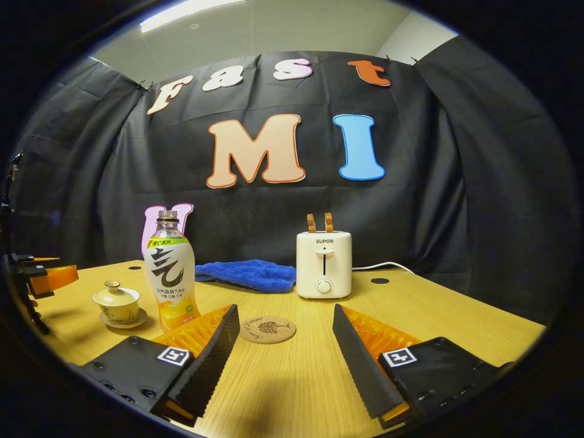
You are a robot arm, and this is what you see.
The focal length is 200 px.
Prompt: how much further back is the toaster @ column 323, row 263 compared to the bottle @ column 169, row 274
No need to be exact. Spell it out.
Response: twenty-two centimetres

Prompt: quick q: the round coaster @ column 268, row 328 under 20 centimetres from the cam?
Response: no

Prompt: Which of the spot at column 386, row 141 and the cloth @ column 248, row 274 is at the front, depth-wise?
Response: the cloth @ column 248, row 274

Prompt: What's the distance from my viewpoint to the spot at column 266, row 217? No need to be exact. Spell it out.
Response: seventy-seven centimetres

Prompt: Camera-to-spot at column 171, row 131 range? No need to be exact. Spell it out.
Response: eighty-two centimetres

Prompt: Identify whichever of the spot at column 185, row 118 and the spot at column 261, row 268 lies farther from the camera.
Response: the spot at column 185, row 118

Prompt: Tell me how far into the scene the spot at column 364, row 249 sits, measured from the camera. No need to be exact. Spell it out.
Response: seventy-three centimetres

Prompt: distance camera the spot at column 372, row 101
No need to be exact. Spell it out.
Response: seventy-four centimetres

